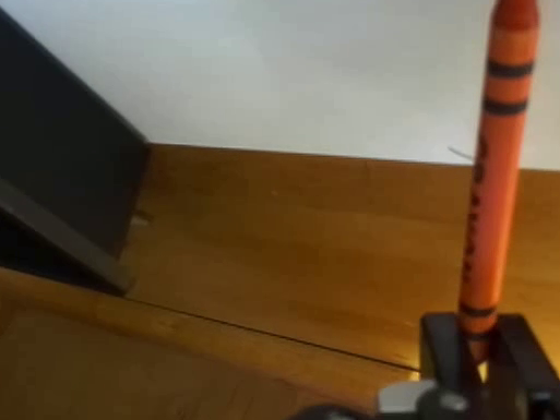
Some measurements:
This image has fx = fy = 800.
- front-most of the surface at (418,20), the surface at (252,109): The surface at (418,20)
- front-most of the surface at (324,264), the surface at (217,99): The surface at (217,99)
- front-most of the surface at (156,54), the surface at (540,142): The surface at (540,142)
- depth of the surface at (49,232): 9.2 inches
